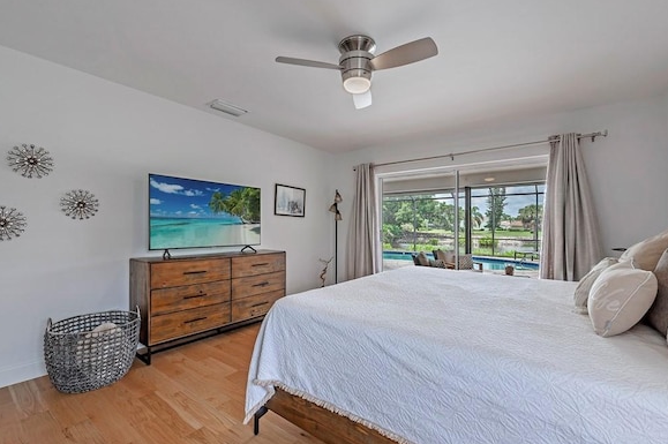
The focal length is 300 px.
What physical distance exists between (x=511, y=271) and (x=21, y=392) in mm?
4771

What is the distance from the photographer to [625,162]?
3068 millimetres

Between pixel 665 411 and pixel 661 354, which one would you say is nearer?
pixel 665 411

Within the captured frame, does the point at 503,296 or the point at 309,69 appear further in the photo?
the point at 309,69

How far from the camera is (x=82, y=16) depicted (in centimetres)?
186

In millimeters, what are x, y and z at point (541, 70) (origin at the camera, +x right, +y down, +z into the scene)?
(1673, -1217, 2439)

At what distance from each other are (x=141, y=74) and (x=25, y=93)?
809mm

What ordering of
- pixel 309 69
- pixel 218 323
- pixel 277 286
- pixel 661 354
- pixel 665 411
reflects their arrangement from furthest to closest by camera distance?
pixel 277 286, pixel 218 323, pixel 309 69, pixel 661 354, pixel 665 411

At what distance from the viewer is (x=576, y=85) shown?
270cm

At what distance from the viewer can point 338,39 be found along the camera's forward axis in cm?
202

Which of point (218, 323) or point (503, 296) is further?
point (218, 323)

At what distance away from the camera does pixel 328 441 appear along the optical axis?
1.44 meters

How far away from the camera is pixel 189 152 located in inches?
131

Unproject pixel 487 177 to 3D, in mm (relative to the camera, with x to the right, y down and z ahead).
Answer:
(2068, -605, 4084)

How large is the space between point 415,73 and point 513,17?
774 millimetres

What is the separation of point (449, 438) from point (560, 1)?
89.1 inches

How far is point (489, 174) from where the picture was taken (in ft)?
13.3

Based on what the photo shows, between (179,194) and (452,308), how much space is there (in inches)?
107

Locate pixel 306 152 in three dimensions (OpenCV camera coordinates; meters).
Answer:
(-0.44, -1.10, 4.81)

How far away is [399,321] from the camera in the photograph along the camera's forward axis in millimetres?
1418

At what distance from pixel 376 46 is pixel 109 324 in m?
2.93

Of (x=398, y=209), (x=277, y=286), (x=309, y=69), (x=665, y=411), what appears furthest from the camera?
(x=398, y=209)

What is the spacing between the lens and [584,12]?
1766 millimetres
